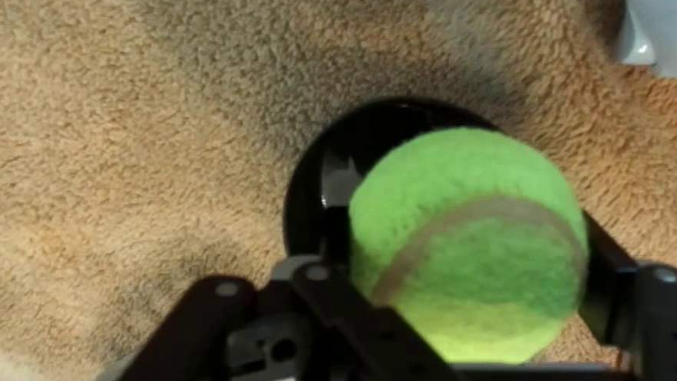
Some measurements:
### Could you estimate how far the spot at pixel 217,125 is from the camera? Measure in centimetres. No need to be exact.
20

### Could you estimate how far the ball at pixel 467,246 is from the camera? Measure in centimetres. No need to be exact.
13

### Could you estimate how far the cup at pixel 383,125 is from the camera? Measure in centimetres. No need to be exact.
17

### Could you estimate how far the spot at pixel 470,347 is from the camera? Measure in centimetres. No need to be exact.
14

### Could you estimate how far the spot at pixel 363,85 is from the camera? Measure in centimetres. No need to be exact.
19

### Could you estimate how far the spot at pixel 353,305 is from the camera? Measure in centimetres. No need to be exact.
11

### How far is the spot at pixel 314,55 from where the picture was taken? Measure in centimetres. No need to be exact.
19

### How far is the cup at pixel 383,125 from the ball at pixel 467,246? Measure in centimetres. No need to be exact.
6

